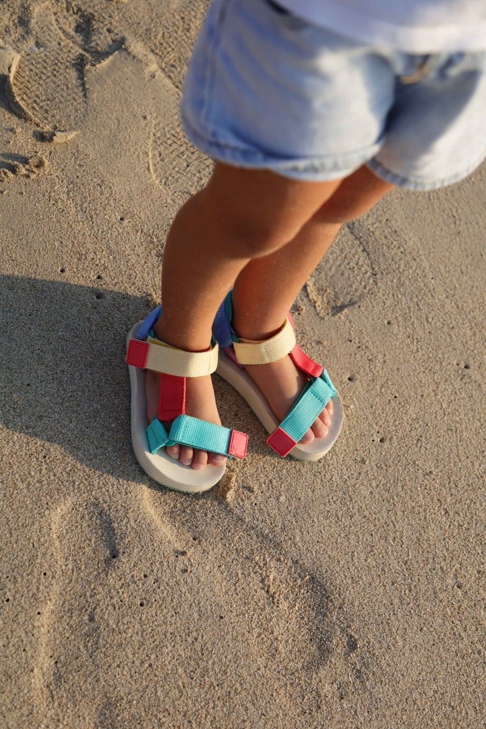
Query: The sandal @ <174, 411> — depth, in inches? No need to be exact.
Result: 31 inches.
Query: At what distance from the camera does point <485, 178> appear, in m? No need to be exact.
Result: 1.05 metres.
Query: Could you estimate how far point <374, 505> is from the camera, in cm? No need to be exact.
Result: 82 centimetres.
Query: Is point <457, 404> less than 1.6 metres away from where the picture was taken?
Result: Yes.
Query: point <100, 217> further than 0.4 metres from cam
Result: Yes.
